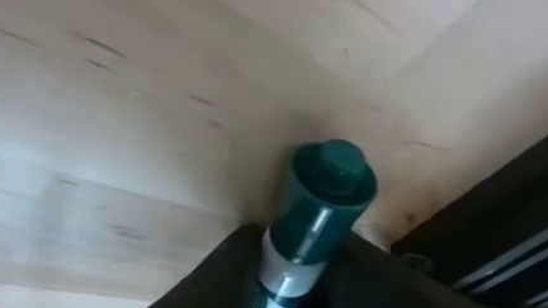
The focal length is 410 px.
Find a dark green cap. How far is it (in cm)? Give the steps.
Position in the image: (331, 185)
Edges: (286, 177), (351, 224)
Apparent span = √((351 − 286)² + (224 − 177)²) = 80 px
Actual span ≈ 1.6 cm
Depth = focal length × actual span ÷ apparent span = 410 × 1.6 ÷ 80 = 8.2 cm
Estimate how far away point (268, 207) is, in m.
0.098
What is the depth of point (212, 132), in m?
0.078
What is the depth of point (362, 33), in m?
0.069
